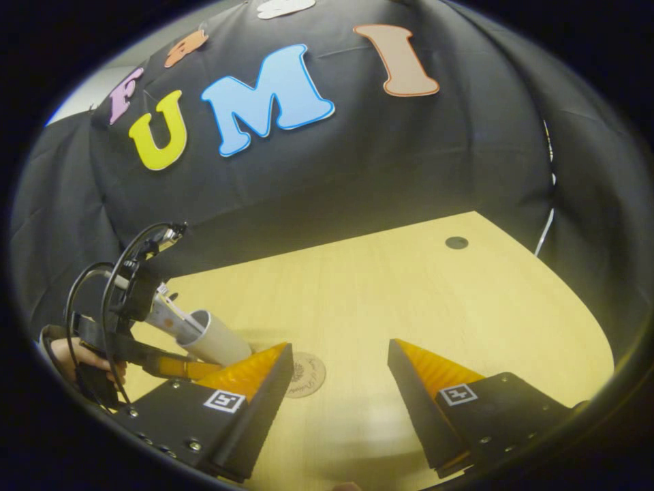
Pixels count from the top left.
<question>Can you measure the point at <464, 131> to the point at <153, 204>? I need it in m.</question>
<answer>approximately 1.064m</answer>
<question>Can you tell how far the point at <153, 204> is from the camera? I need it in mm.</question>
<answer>approximately 651mm</answer>
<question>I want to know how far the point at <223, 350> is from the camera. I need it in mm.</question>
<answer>approximately 262mm</answer>
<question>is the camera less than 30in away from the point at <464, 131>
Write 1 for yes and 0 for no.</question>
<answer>1</answer>
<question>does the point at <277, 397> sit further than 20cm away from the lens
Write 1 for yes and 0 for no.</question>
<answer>0</answer>
